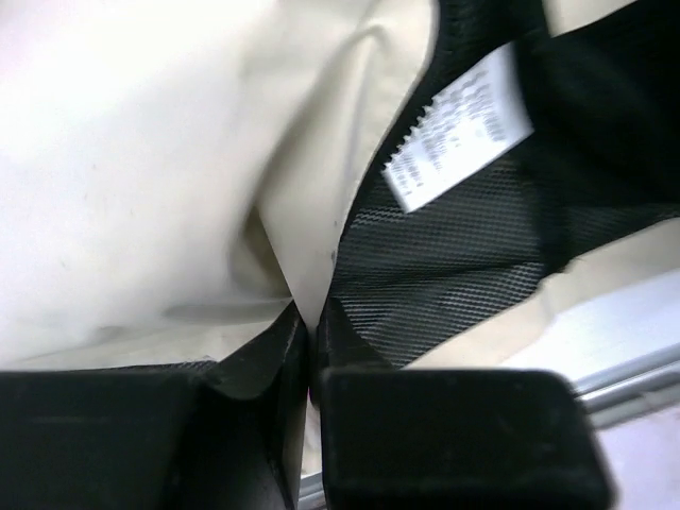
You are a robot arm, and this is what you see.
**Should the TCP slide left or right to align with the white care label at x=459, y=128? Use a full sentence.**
The white care label at x=459, y=128 is positioned to the gripper's right.

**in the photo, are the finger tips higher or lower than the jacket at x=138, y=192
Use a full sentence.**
The finger tips are lower in the photo.

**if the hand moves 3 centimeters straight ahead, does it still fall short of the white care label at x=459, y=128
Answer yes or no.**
Yes.

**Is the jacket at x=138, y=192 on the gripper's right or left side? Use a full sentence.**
The lateral correction needed for the jacket at x=138, y=192 is to the left.

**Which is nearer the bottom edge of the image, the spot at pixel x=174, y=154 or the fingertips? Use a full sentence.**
The fingertips are nearer the bottom of the image than the spot at pixel x=174, y=154.

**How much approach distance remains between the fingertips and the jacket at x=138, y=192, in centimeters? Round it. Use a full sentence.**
The forward distance from the fingertips along the gripper's pointing direction to the jacket at x=138, y=192 is 3 centimeters.

